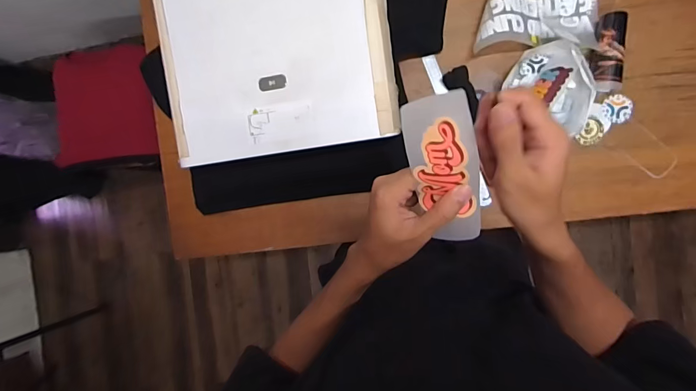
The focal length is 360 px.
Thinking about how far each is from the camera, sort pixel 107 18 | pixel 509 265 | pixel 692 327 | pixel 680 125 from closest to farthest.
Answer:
pixel 509 265, pixel 680 125, pixel 692 327, pixel 107 18

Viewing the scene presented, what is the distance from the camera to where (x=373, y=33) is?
60.0 cm

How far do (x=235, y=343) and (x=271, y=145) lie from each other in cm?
132.1

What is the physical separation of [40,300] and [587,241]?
2.57m

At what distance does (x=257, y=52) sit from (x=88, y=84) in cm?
93.9

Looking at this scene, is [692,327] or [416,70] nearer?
[416,70]

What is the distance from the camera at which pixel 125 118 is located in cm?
137.5

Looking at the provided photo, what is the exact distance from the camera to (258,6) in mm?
621

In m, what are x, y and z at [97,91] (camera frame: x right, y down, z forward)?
(-0.871, -0.360, 1.252)

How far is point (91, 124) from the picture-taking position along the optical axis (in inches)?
48.60

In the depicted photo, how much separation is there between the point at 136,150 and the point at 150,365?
3.430ft

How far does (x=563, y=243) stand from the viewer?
317mm

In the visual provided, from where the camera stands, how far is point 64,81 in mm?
1135

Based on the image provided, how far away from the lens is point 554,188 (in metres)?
0.28

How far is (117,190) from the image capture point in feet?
5.42

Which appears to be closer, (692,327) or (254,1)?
(254,1)

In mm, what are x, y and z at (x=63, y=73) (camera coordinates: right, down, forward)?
(-892, -383, 1131)

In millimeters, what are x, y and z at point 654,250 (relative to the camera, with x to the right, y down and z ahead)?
(1250, 223, 1470)

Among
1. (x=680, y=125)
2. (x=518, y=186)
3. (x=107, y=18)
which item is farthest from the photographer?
(x=107, y=18)

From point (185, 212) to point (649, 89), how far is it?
983 mm

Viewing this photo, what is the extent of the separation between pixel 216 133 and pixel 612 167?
764 millimetres

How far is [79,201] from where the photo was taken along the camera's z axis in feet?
5.59

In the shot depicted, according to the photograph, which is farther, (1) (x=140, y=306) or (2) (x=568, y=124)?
(1) (x=140, y=306)
